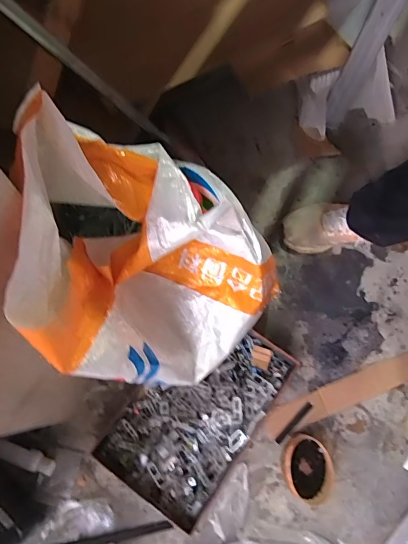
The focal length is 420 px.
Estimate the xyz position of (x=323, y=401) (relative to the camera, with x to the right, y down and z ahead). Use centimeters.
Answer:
(26.0, 28.1, 91.0)

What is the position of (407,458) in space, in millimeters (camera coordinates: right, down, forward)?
(436, 398, 893)

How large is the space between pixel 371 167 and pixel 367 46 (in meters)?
0.29

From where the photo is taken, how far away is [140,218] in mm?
474

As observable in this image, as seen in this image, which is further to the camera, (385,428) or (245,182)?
(245,182)

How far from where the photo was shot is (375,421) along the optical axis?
2.946 ft

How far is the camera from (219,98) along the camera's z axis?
0.85m

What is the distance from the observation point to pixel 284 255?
1.00 metres

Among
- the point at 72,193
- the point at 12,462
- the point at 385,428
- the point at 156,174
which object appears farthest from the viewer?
the point at 385,428

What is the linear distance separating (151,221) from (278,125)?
2.183ft

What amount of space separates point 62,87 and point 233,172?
480mm

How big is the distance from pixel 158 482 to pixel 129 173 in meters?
0.63

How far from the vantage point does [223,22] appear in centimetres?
80.2

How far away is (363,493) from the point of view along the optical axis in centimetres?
86.3

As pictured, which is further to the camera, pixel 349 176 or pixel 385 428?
pixel 349 176

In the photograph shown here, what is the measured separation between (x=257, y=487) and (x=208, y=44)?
2.879ft

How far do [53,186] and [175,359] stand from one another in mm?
273

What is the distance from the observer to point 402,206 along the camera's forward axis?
0.81 m

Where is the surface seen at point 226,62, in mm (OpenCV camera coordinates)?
(42, -400, 791)

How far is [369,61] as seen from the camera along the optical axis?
0.96 meters

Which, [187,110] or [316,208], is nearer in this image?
[187,110]

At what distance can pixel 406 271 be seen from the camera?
39.67 inches

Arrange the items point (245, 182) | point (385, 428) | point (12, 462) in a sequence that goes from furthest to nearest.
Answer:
point (245, 182)
point (385, 428)
point (12, 462)
